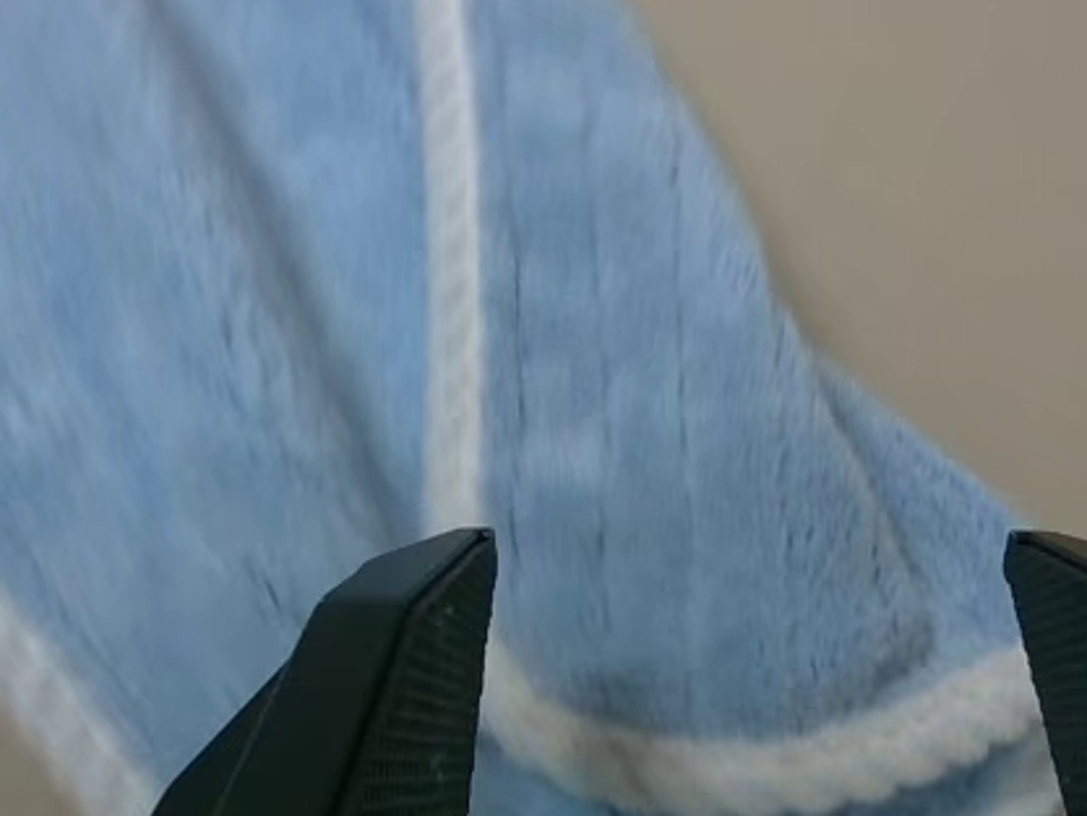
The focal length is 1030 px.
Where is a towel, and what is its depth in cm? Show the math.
Pixel: (285, 230)
Opposite edges: (16, 726), (732, 190)
Span in pixels = sqrt((732 - 16)^2 + (726 - 190)^2) = 894 px
Physical span ≈ 11.4 cm
Distance = focal length * physical span / span in pixels = 1030 * 11.4 / 894 = 13.1 cm
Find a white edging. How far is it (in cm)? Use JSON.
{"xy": [43, 699], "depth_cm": 11.2}
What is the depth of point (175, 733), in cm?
11.2
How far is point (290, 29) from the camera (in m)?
0.157
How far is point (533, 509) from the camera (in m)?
0.129
